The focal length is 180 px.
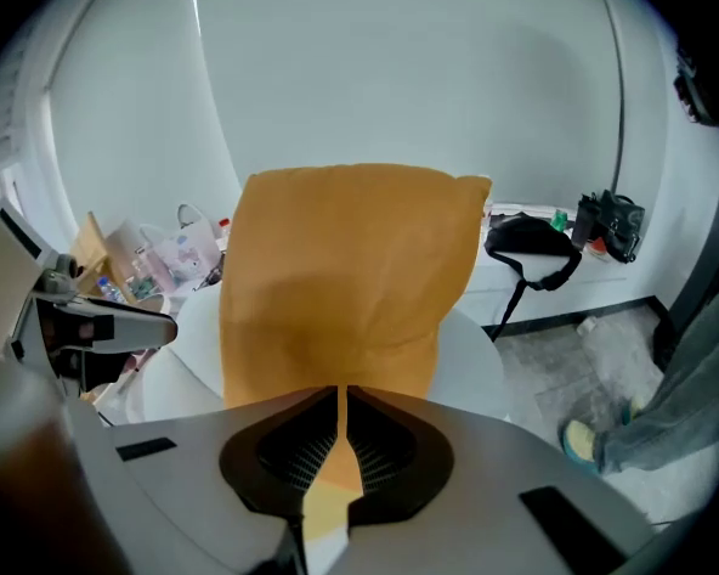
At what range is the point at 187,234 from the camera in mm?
557

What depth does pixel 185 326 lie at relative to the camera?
0.354 m

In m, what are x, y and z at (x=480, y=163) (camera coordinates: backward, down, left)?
(-0.482, -0.405, -0.398)

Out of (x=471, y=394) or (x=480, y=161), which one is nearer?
(x=471, y=394)

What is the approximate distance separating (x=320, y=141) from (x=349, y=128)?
9.5 cm

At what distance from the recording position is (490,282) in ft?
1.677

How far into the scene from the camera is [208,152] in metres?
0.489

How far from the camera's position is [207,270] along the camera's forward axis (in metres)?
0.636

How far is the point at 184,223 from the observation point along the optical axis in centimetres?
64.5

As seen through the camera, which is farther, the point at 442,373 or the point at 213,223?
the point at 213,223

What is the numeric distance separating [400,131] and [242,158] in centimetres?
50.9

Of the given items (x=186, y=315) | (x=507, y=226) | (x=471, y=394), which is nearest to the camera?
(x=471, y=394)

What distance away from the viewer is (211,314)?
0.382 metres

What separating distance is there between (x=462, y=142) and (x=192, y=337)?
946mm

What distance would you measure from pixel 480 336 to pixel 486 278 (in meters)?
0.325

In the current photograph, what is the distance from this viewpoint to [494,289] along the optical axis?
20.79 inches

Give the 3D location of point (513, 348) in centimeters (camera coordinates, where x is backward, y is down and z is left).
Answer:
(-64.5, 25.4, -66.7)

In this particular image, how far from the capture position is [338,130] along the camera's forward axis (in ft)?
1.461

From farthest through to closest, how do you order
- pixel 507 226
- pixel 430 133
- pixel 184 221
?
pixel 184 221 > pixel 507 226 > pixel 430 133

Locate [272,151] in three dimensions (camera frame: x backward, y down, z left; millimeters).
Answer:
(-470, -436, 268)

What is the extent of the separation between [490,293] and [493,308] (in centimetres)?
8.5

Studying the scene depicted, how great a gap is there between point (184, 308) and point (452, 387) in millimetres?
644

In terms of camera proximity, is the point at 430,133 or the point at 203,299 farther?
the point at 430,133
